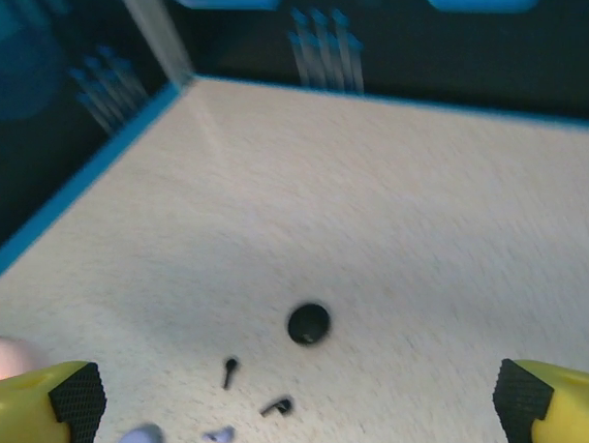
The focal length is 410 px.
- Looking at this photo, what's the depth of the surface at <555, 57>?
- About 0.504 meters from the camera.
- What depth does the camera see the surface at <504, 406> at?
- Approximately 0.089 meters.
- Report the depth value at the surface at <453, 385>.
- Depth: 0.378 meters.
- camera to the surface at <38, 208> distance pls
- Approximately 0.742 meters.
